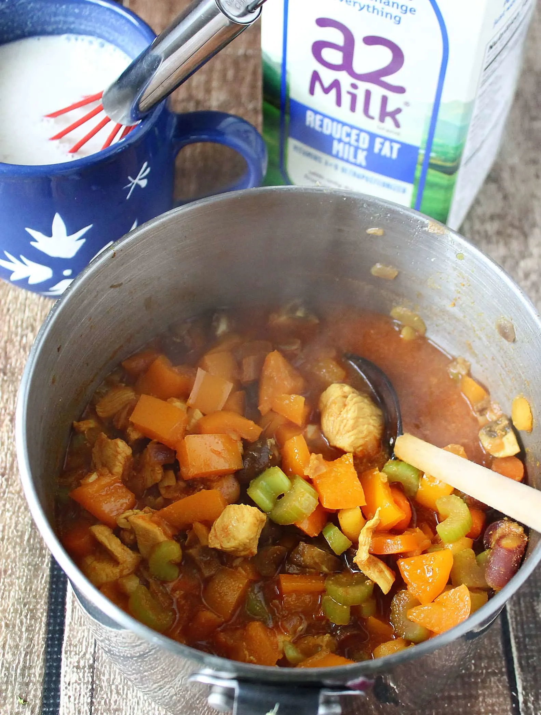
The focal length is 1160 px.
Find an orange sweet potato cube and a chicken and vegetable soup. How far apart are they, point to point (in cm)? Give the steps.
Orange sweet potato cube: at (208, 455), depth: about 50.6 cm
Chicken and vegetable soup: at (286, 490), depth: about 50.0 cm
Gap across the image: about 3.7 cm
Depth gap = 50.6 - 50.0 = 0.6 cm
Straight-line distance = sqrt(gap across the image^2 + depth gap^2) = sqrt(3.7^2 + 0.6^2) = 3.7 cm
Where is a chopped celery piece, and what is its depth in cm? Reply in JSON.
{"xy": [403, 619], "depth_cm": 47.6}
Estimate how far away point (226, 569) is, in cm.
48.9
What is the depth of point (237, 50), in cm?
66.2
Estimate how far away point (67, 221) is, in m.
0.51
